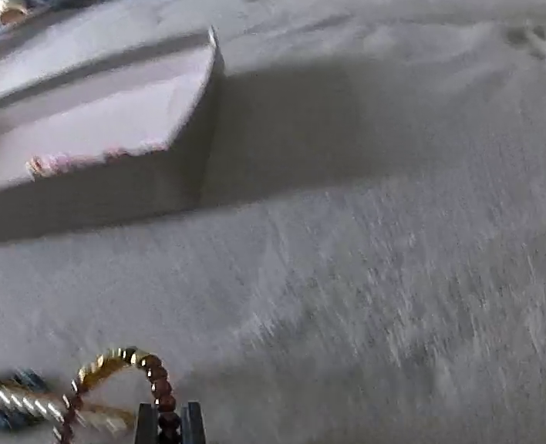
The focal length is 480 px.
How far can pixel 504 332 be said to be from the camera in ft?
0.457

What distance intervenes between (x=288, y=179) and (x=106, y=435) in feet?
0.471

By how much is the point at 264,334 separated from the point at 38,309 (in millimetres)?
103

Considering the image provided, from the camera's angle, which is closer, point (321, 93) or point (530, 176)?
point (530, 176)

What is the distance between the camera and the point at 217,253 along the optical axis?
0.194 meters

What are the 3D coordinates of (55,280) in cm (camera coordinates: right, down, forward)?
(-9.9, 2.6, 20.0)

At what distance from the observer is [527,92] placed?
267 mm

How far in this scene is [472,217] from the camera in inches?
7.26

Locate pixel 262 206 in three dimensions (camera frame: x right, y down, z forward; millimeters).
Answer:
(-5, -7, 215)

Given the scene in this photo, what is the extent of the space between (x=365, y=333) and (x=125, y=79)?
30.4 cm

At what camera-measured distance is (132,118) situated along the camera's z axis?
32.6 centimetres

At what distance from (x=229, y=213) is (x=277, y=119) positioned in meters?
0.092

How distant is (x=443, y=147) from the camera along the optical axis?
22.9 cm

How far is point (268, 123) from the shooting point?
28.2cm

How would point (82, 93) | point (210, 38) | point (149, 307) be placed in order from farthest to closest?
point (82, 93), point (210, 38), point (149, 307)

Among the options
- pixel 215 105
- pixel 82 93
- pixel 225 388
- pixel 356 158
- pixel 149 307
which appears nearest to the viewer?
pixel 225 388

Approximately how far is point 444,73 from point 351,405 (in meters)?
0.253

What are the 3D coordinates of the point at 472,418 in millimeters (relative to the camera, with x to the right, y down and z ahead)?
(59, 52, 118)

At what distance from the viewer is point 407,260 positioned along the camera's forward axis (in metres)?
0.172

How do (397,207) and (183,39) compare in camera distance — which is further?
(183,39)

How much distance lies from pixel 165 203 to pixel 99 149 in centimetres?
11.3

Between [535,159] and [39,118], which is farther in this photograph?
[39,118]

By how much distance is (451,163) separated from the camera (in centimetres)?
21.7
